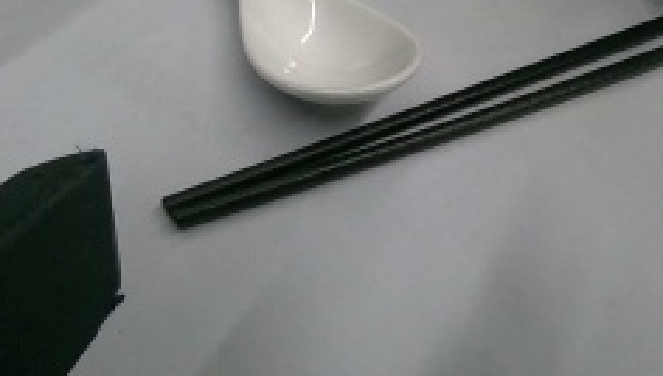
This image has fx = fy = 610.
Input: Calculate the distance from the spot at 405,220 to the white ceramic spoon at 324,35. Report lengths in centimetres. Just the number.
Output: 5.7
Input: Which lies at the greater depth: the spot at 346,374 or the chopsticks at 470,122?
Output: chopsticks at 470,122
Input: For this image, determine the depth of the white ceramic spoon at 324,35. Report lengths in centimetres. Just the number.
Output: 16.7
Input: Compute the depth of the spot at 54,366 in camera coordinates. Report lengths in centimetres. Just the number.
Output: 7.4
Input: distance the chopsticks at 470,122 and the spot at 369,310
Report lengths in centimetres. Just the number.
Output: 6.1
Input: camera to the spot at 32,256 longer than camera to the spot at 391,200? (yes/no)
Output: no
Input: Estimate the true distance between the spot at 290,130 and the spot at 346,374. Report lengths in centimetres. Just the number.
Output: 6.4
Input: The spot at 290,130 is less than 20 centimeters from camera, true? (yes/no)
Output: yes
